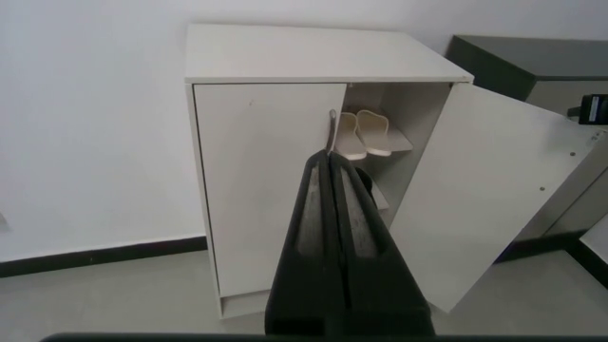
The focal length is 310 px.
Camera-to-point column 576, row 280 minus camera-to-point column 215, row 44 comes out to 55.5 cm.
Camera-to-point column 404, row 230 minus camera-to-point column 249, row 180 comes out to 20.8 cm.
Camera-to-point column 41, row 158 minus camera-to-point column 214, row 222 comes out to 10.4 cm.
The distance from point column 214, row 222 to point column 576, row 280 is 119.2 cm.
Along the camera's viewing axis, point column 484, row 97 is 47.3 cm out.
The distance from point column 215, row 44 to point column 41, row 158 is 46.0 cm.
